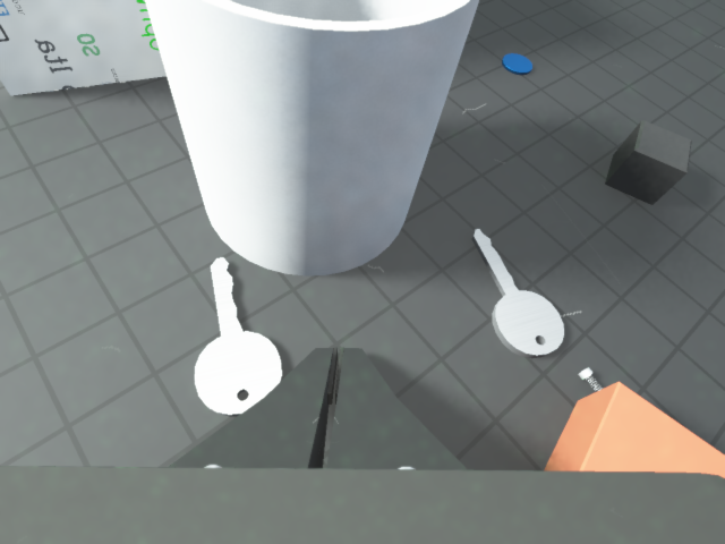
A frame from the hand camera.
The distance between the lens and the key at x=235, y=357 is 0.147 m.
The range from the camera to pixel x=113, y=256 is 0.164 m.
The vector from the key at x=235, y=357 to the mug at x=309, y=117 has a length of 0.084 m.
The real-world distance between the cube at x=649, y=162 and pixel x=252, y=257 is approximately 0.184 m.
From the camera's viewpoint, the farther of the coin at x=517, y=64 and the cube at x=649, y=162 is the coin.
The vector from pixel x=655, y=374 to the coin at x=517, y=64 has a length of 0.191 m.
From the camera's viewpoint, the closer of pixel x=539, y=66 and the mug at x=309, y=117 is the mug at x=309, y=117.
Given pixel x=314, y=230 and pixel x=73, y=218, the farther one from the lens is pixel x=73, y=218.
